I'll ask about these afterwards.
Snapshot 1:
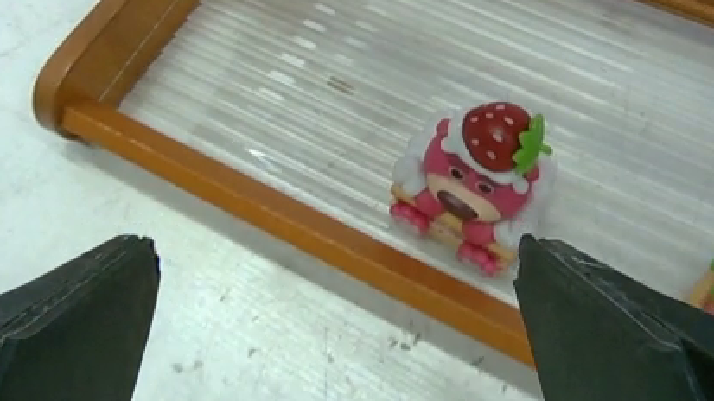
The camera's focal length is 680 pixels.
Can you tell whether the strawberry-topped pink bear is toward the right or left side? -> right
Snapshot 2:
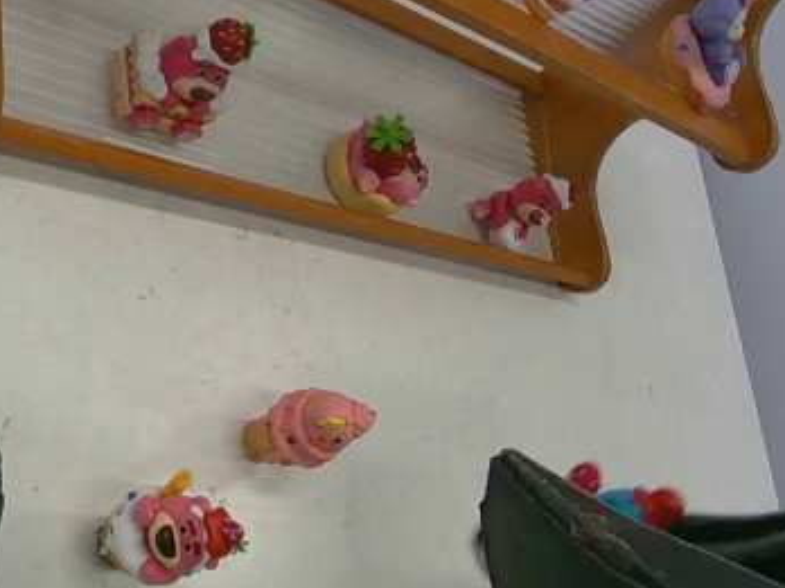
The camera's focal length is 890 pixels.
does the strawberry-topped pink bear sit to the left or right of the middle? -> left
